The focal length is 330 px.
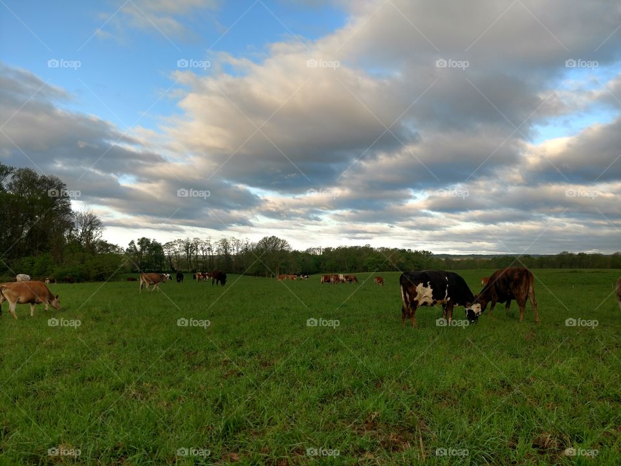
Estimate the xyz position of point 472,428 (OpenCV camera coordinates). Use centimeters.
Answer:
(218, 263, 448)

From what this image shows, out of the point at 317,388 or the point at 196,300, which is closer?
the point at 317,388

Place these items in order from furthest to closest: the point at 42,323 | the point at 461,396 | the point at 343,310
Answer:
1. the point at 343,310
2. the point at 42,323
3. the point at 461,396

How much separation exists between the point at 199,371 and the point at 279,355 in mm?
1873

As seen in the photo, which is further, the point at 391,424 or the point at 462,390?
the point at 462,390

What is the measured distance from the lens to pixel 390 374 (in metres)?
6.29

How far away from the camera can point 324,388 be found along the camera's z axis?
5730 mm

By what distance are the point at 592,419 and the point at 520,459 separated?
1.82 m

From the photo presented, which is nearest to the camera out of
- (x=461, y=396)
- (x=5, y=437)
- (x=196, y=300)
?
(x=5, y=437)

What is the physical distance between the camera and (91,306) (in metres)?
15.6

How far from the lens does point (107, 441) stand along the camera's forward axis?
423cm

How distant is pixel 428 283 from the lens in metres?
11.7

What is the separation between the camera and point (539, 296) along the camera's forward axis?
23.7 metres

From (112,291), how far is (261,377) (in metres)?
24.5

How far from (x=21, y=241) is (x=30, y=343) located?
52.3 meters

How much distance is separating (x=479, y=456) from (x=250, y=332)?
7.23 metres

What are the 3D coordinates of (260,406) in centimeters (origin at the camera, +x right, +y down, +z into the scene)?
(-76, 264, 505)

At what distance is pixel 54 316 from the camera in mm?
13062

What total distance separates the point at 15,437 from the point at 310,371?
449 cm

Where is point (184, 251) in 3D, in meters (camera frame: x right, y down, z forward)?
(-28.00, 4.10, 74.00)

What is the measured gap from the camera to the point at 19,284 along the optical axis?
12773 mm

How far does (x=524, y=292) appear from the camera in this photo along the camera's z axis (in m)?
13.1

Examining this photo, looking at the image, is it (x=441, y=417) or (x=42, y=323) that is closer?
(x=441, y=417)
